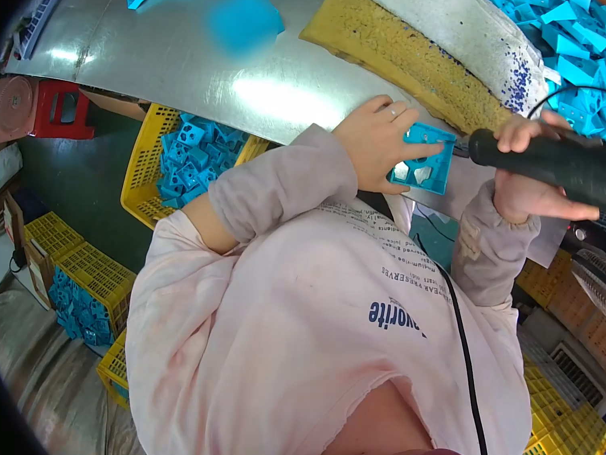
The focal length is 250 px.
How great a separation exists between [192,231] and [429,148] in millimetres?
296

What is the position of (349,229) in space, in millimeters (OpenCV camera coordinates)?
(51, 3, 268)

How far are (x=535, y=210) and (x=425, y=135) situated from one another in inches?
7.25

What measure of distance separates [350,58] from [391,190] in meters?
0.189

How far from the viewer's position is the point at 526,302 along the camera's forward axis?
117.8cm

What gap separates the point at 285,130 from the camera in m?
0.316

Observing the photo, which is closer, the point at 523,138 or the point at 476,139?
the point at 523,138

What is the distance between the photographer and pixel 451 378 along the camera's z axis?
0.148 m

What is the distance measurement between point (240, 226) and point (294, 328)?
146mm

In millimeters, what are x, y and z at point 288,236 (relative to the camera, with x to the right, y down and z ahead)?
(-15, 9, 255)

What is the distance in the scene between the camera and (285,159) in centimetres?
25.9

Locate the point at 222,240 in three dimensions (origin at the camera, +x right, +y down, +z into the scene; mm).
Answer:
(-92, 15, 273)

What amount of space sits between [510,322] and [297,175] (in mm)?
354

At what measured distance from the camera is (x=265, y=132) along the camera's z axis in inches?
12.46

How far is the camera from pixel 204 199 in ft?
0.950

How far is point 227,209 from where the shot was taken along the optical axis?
0.858 ft

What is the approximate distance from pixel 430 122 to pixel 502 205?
163 mm

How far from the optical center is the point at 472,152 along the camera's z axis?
21.0 cm

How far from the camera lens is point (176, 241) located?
9.70 inches
